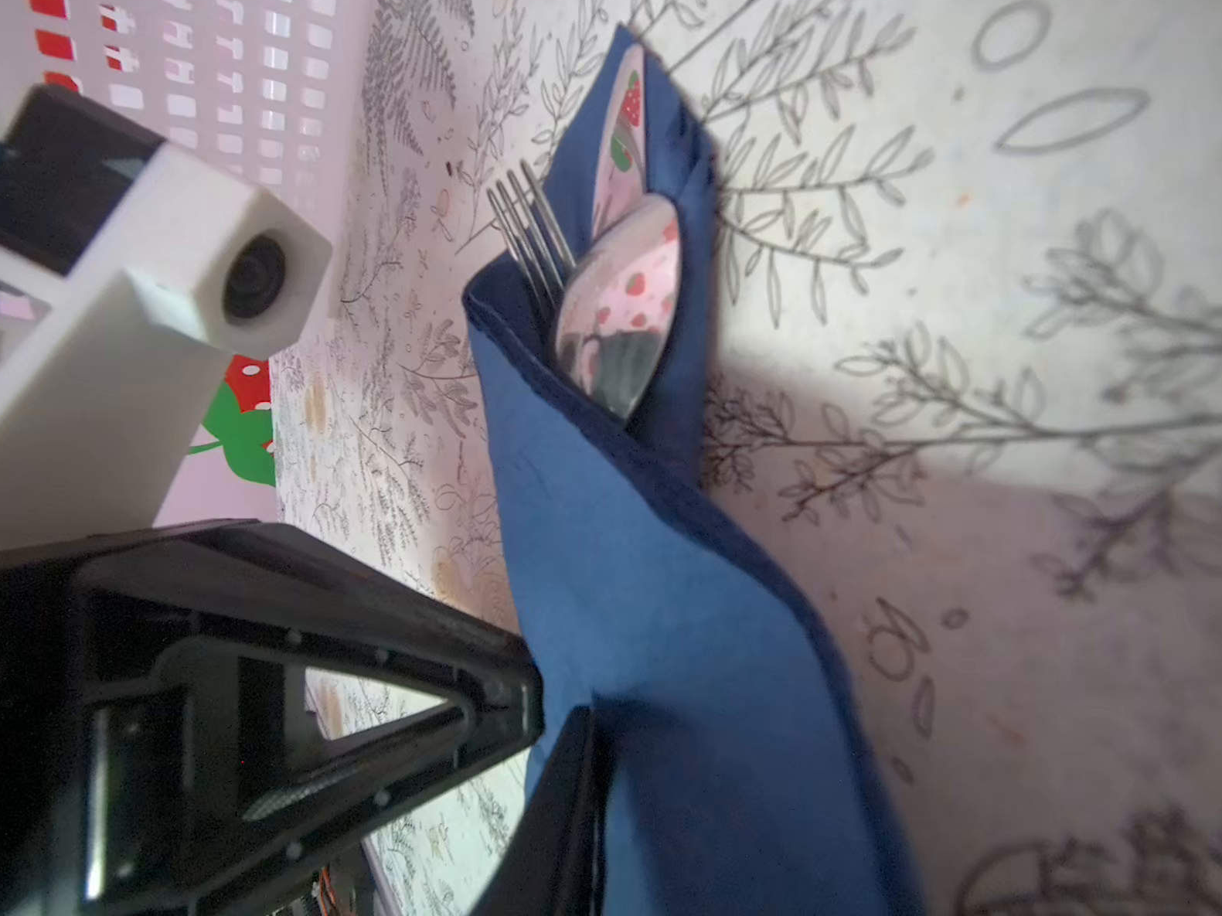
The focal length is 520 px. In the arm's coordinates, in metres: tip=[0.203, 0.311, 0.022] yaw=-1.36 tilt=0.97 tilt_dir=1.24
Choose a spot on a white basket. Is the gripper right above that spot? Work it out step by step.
White basket: at (235, 70)
Where the gripper would land: (626, 738)
Error right in the image ≈ -0.155 m
Error up in the image ≈ 0.167 m
Image right, in the arm's axes = (cos(yaw), sin(yaw)) = (cos(-1.36), sin(-1.36)) = (0.209, -0.978)
Image up, in the arm's axes = (-sin(yaw), cos(yaw)) = (0.978, 0.209)
Move = error right · image right + error up · image up = -0.155 · (0.209, -0.978) + 0.167 · (0.978, 0.209) = (0.131, 0.186) m
Goal = tip + move = (0.203, 0.311) + (0.131, 0.186) = (0.334, 0.497) m
Distance to move = √(0.131² + 0.186²) = 0.228 m
Lined up (within 0.02 m)? 0.228 ≥ 0.02, so no
